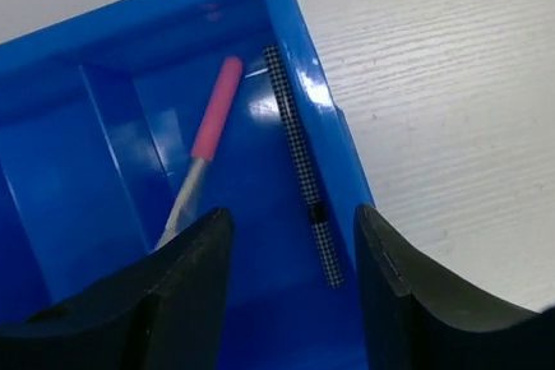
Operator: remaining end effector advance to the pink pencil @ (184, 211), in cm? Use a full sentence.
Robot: The forward offset of the pink pencil @ (184, 211) from the gripper's fingertips along the gripper's pointing direction is 6.0 centimeters.
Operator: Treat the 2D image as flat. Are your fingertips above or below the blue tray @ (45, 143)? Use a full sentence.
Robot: The fingertips appear below the blue tray @ (45, 143) in the 2D image.
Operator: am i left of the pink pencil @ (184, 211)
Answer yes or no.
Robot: No
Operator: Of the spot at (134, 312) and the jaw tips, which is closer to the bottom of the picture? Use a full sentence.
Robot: The spot at (134, 312) is closer to the bottom edge than the jaw tips.
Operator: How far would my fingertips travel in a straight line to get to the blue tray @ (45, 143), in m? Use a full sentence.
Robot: The blue tray @ (45, 143) lies roughly 0.179 meters from the fingertips.
